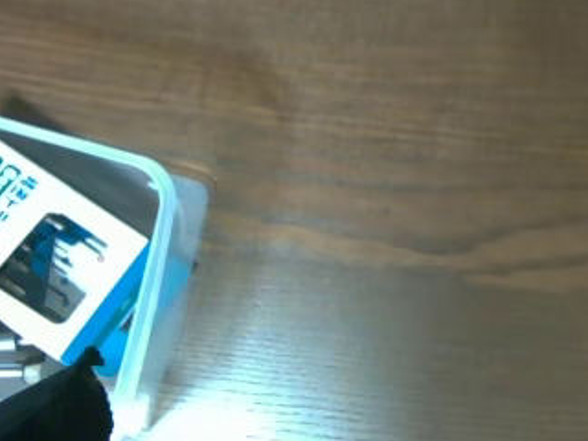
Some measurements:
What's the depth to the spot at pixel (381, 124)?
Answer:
35.3 cm
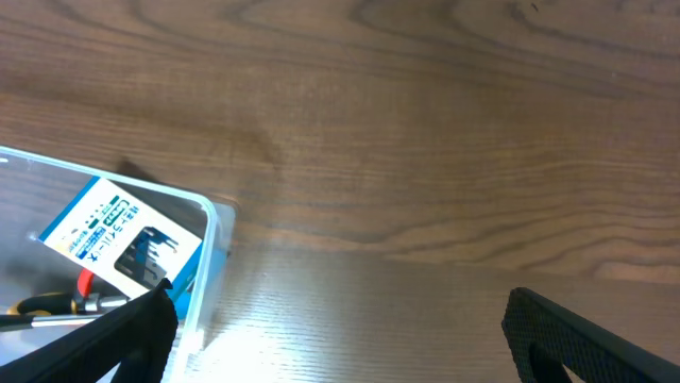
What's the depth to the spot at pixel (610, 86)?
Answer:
36.6 cm
